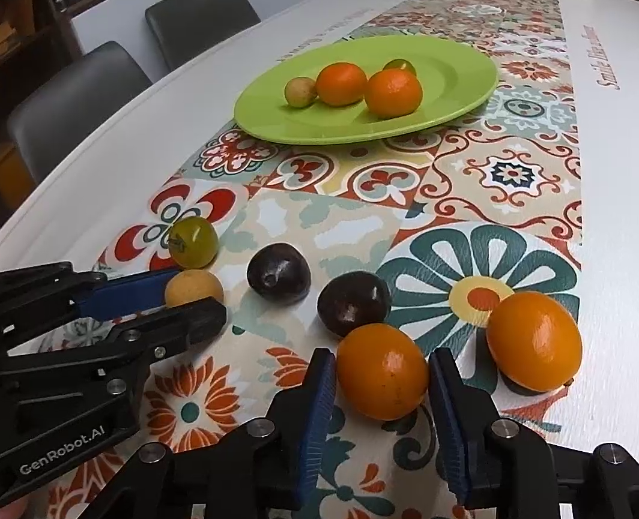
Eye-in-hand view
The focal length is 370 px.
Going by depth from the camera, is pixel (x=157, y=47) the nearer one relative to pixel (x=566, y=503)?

No.

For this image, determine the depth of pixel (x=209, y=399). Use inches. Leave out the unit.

5.8

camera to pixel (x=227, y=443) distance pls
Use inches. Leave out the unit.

3.0

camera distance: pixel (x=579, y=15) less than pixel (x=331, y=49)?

No.

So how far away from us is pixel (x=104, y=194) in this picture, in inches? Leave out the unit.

12.0

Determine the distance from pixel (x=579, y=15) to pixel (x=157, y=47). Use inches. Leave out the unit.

43.0

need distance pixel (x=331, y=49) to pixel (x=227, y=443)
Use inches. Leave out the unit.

14.8

